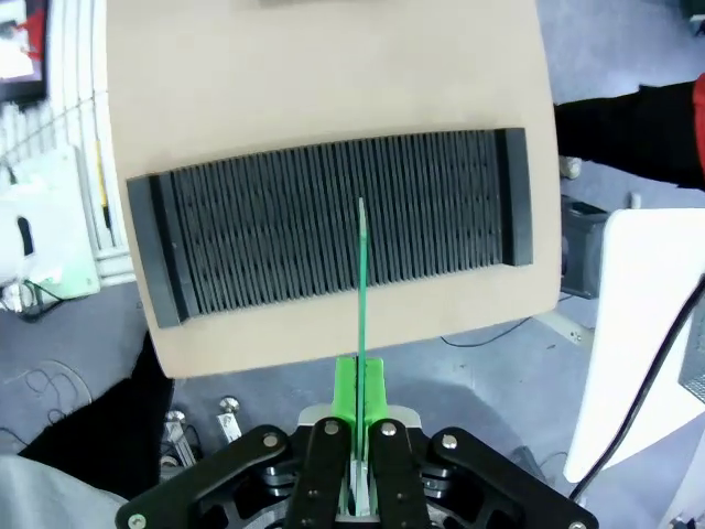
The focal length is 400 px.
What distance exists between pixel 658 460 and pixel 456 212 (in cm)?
253.8

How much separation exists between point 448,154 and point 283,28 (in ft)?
0.846

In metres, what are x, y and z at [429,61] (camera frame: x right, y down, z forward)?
(0.098, -0.272, 0.446)

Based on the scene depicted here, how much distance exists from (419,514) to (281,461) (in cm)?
4.1

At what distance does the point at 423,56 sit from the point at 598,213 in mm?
1045

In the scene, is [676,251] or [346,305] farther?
[676,251]

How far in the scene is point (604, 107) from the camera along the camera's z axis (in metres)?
0.807

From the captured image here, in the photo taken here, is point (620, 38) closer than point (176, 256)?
No

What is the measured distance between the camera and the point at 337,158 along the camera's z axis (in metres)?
0.441

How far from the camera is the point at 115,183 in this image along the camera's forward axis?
0.537m

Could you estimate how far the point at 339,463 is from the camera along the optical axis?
91 millimetres

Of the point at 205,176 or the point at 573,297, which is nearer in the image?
the point at 205,176

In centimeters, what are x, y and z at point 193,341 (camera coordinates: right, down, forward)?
(-21.0, 8.8, 48.7)

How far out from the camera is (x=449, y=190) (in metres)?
0.469

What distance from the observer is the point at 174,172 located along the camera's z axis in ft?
1.357

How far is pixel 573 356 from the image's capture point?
5.764 feet

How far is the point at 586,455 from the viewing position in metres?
0.696
